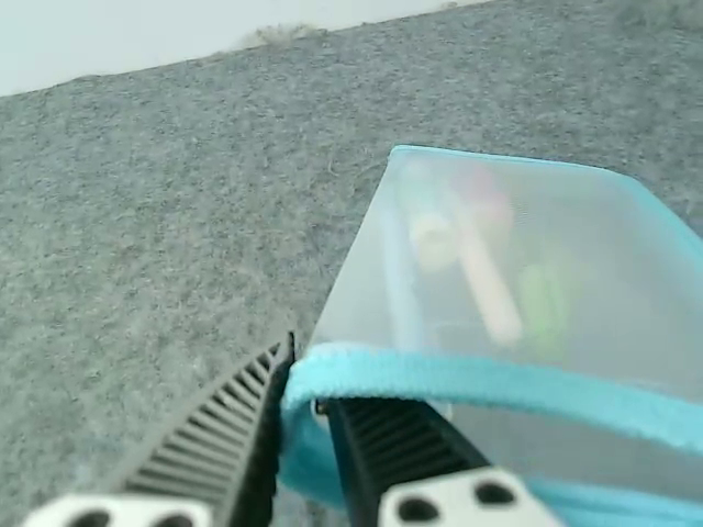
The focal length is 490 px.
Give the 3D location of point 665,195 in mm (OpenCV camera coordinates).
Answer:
(149, -33, 235)

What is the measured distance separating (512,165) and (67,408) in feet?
0.753

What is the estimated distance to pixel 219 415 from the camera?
0.090m

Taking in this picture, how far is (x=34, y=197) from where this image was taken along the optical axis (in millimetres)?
276

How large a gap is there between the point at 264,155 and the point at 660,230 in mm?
199

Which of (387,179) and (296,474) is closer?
(296,474)

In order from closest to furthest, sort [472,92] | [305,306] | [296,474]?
[296,474] → [305,306] → [472,92]

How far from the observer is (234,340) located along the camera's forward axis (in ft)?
0.698

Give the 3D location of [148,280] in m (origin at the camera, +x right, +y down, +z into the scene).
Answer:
(-0.095, 0.007, 0.235)

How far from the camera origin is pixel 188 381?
0.204m

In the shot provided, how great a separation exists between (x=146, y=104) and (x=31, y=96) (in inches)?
3.49

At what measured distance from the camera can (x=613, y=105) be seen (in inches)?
10.75

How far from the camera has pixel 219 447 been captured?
3.26 inches

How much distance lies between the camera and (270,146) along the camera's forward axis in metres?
0.282

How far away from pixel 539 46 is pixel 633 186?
0.124 meters

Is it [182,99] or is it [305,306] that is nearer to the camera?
[305,306]

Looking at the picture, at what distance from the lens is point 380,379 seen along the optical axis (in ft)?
0.311

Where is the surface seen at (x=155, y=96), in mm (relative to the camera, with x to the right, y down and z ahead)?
(-125, -110, 322)

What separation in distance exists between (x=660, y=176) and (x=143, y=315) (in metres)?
0.254

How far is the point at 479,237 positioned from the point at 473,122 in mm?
91

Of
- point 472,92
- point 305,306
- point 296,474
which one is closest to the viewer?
point 296,474

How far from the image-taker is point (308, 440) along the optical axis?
10.7 centimetres
